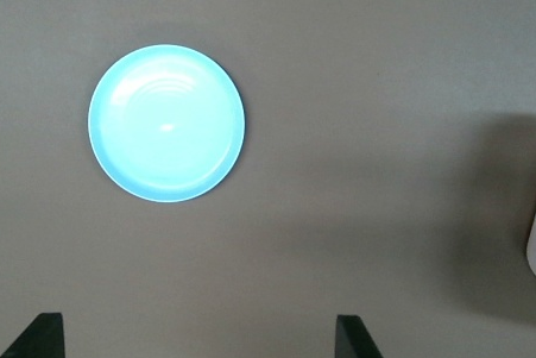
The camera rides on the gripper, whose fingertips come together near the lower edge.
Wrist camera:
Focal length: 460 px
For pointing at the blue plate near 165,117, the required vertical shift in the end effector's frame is up.
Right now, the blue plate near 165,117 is 0.413 m from the gripper tips.
